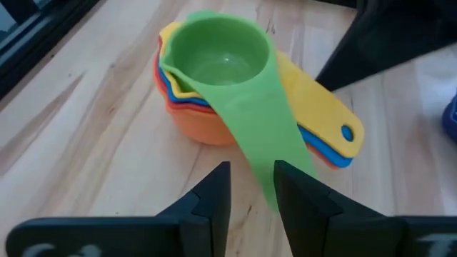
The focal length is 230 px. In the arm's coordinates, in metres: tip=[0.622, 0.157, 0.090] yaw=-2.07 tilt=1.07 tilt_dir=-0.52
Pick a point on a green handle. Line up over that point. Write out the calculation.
Green handle: at (260, 143)
Going straight down, the gripper lands at: (243, 219)
Error right in the picture ≈ 0.004 m
Error up in the picture ≈ 0.013 m
Picture right, in the arm's axes = (cos(yaw), sin(yaw)) = (cos(-2.07), sin(-2.07)) = (-0.479, -0.878)
Picture up, in the arm's axes = (-sin(yaw), cos(yaw)) = (0.878, -0.479)
Move = error right * picture right + error up * picture up = 0.004 * (-0.479, -0.878) + 0.013 * (0.878, -0.479) = (0.009, -0.010) m
New position = tip + move = (0.622, 0.157) + (0.009, -0.010) = (0.631, 0.147) m
Length of the move = sqrt(0.009^2 + (-0.010)^2) = 0.013 m
Lined up to begin with (within 0.02 m)? 0.013 < 0.02, so yes
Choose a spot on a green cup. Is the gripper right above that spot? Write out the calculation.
Green cup: at (222, 60)
Going straight down, the gripper lands at: (243, 219)
Error right in the picture ≈ -0.016 m
Error up in the picture ≈ 0.082 m
Picture right, in the arm's axes = (cos(yaw), sin(yaw)) = (cos(-2.07), sin(-2.07)) = (-0.479, -0.878)
Picture up, in the arm's axes = (-sin(yaw), cos(yaw)) = (0.878, -0.479)
Move = error right * picture right + error up * picture up = -0.016 * (-0.479, -0.878) + 0.082 * (0.878, -0.479) = (0.080, -0.025) m
New position = tip + move = (0.622, 0.157) + (0.080, -0.025) = (0.702, 0.132) m
Length of the move = sqrt(0.080^2 + (-0.025)^2) = 0.084 m
Lined up (within 0.02 m)? 0.084 >= 0.02, so no
